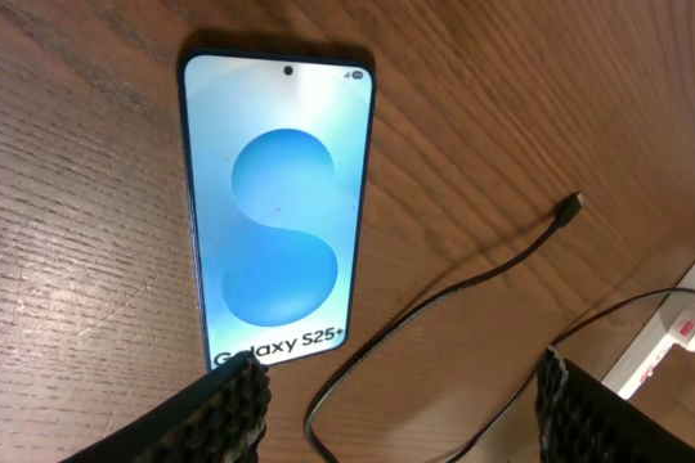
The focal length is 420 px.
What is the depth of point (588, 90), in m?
0.258
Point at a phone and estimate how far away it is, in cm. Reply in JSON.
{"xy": [277, 109], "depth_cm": 16.3}
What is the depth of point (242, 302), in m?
0.197
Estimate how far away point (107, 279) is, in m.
0.168
